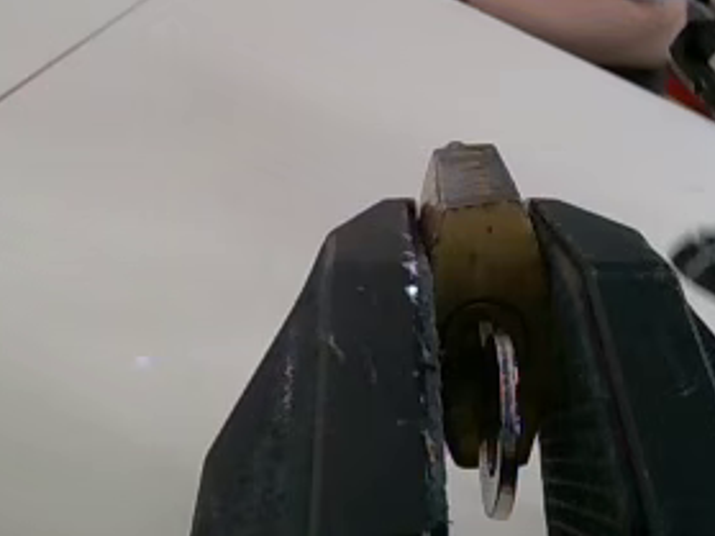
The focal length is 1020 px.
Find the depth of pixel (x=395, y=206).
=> 9.8 centimeters or so.
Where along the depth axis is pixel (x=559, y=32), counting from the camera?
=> 82.7 centimeters from the camera.
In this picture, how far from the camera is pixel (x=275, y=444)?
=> Looks like 6.7 centimeters.
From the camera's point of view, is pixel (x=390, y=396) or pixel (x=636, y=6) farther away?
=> That's pixel (x=636, y=6).
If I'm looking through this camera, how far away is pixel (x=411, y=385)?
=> Depth: 6.9 centimeters.
